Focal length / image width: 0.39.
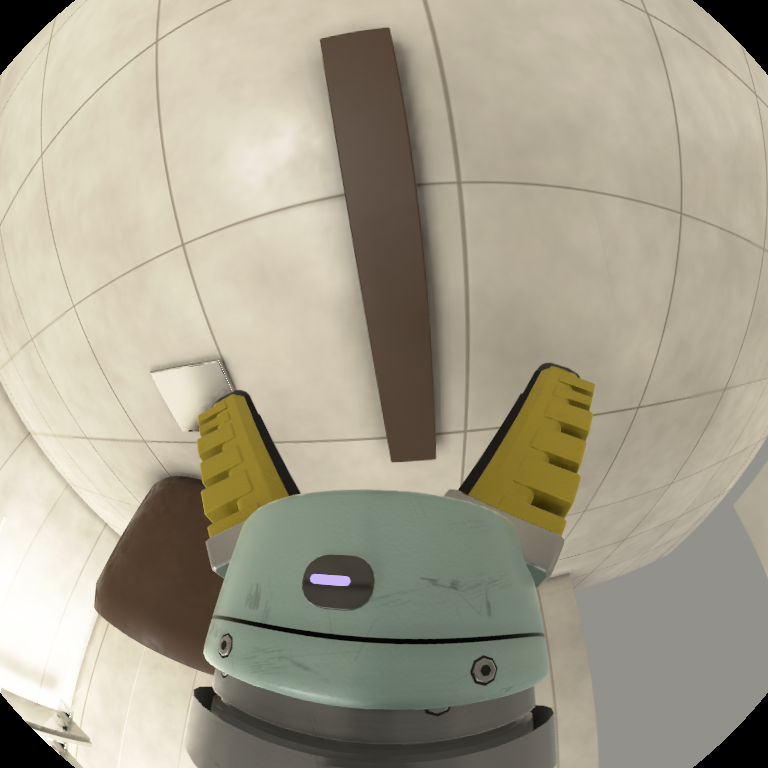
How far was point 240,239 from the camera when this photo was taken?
258mm

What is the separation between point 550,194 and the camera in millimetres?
216

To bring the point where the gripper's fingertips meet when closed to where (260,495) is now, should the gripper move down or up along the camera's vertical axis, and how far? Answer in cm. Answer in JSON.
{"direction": "down", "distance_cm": 1.9}

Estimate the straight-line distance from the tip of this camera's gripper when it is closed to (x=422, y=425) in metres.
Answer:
0.233

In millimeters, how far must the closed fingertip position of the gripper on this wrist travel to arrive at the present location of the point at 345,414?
268

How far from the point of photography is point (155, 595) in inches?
10.96

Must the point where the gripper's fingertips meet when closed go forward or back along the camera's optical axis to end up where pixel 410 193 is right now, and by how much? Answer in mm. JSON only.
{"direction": "forward", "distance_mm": 90}

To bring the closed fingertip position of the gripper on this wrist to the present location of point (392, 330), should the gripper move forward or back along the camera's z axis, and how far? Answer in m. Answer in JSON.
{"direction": "forward", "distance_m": 0.161}

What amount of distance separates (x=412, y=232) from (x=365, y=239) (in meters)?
0.040

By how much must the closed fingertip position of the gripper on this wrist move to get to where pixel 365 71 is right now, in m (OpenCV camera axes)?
(-0.018, -0.263, 0.026)

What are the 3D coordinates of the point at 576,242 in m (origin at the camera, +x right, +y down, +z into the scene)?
(0.200, -0.147, 0.239)

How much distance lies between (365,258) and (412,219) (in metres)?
0.053

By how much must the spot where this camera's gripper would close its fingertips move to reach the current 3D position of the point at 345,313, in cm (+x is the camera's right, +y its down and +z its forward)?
(-4.3, -8.3, 18.5)

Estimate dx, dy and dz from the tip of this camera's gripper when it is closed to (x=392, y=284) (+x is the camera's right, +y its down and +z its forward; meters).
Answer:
(0.005, -0.098, 0.136)

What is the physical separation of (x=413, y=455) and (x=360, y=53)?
439 mm

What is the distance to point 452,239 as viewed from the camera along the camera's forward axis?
254 millimetres

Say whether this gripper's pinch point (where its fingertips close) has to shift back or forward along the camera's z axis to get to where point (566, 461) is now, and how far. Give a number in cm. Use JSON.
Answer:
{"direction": "back", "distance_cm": 5.5}

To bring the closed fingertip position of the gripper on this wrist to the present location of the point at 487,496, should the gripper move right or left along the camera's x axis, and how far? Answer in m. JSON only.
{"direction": "right", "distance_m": 0.020}

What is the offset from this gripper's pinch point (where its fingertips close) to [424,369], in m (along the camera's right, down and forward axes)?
(0.039, -0.024, 0.183)

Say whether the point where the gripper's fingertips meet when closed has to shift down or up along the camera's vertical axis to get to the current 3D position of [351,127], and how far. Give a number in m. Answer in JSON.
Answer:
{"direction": "up", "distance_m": 0.216}
